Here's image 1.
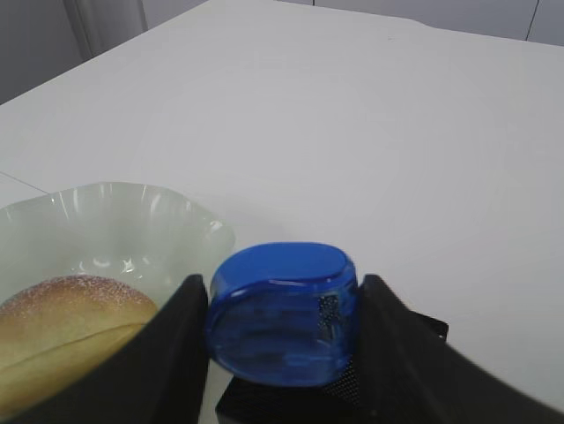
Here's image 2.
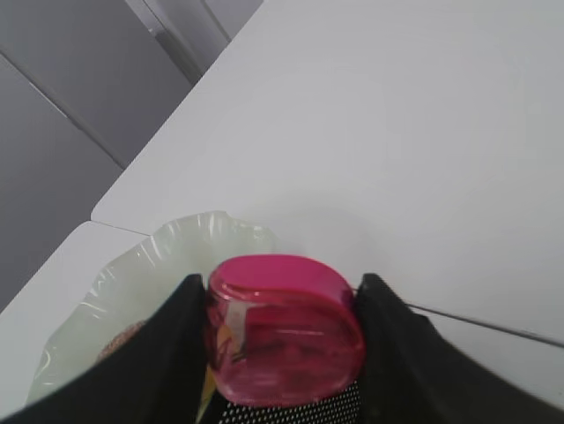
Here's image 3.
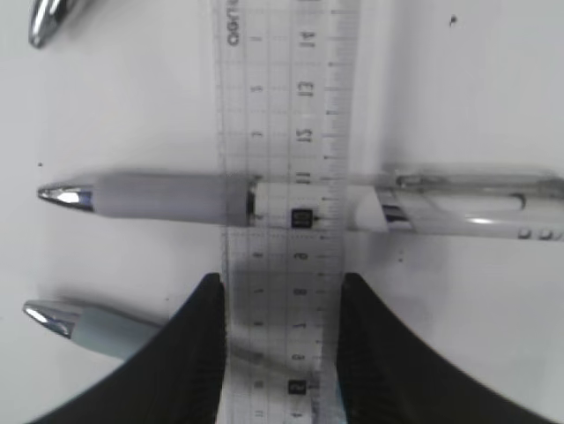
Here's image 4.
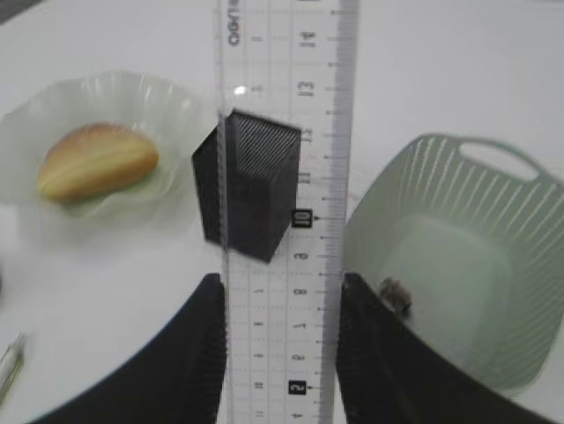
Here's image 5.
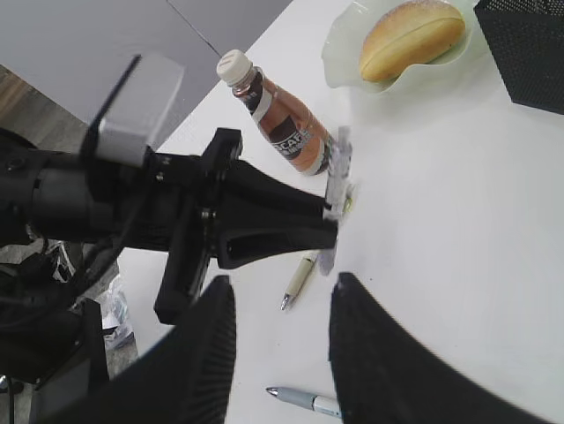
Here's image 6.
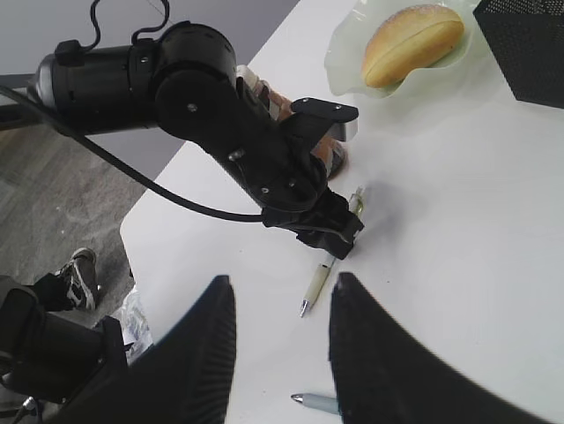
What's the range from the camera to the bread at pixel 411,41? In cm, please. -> Somewhere near 45.9 cm.
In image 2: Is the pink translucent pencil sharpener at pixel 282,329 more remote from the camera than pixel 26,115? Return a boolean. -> false
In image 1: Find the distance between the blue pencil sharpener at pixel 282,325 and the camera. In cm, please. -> Its depth is about 10.7 cm.
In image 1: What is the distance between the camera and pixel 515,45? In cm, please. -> I'd say 66.5 cm.
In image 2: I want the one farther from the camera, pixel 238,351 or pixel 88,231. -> Pixel 88,231 is further away.
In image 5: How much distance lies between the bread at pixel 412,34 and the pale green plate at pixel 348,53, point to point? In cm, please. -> My estimate is 10.5 cm.
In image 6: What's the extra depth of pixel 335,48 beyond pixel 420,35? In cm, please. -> I'd say 10.4 cm.
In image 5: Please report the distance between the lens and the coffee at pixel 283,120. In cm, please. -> Looks like 44.9 cm.
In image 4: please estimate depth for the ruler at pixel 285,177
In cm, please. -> It's roughly 10.0 cm from the lens.
